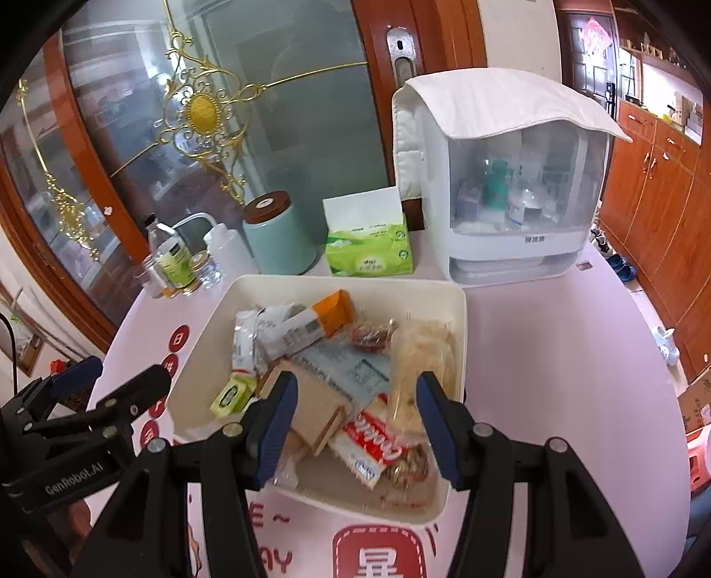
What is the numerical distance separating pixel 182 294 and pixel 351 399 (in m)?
0.491

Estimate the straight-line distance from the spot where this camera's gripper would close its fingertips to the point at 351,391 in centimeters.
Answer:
15.2

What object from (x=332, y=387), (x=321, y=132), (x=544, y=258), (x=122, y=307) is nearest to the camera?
(x=332, y=387)

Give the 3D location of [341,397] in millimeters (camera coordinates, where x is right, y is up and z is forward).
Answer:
(-15, -87, 248)

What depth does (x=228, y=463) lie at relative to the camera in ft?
0.205

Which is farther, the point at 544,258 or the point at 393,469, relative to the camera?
the point at 544,258

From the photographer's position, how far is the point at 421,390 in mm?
115

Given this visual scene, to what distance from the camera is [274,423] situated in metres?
0.088

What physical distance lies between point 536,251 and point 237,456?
0.373 metres

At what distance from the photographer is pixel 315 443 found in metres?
0.224

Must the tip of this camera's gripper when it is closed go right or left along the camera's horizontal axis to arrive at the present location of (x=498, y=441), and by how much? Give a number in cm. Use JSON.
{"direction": "right", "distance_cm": 4.4}

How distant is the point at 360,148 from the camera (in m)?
0.419

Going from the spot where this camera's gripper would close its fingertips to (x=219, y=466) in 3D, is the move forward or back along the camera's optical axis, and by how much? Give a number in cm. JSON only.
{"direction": "back", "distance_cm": 6.9}

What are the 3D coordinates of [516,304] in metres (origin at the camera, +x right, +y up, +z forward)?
(0.234, 0.002, 0.349)

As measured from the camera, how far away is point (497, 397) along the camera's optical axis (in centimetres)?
27.4

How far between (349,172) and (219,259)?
28.6 centimetres

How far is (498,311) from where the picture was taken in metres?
0.349

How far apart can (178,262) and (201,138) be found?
0.832 ft

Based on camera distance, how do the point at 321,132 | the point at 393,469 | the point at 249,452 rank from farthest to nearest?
1. the point at 321,132
2. the point at 393,469
3. the point at 249,452

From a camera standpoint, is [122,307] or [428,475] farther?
[122,307]

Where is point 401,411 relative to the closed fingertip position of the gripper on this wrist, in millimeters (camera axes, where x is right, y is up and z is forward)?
(38, -57, 96)

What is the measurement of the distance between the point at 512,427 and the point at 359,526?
19.7cm

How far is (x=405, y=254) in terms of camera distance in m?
0.394

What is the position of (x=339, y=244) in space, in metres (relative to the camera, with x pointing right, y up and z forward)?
(-0.026, 0.094, 0.407)

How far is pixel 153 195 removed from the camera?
43.8cm

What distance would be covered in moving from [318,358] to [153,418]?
0.324m

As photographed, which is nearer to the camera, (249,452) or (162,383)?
(249,452)
